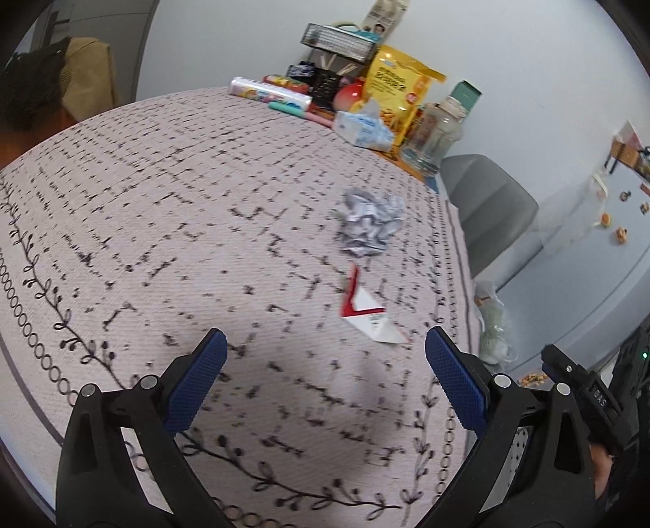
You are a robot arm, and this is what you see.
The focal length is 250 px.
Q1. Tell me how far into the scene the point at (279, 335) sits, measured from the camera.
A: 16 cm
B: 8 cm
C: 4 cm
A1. A

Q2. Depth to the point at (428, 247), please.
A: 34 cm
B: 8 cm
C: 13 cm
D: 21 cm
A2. A

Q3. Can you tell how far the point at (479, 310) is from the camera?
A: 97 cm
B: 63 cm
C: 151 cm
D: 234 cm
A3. A

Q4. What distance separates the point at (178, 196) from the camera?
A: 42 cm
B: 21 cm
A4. B

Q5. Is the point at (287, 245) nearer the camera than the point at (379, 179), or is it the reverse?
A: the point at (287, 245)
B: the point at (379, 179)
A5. A

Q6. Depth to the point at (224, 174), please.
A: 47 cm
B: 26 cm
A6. B

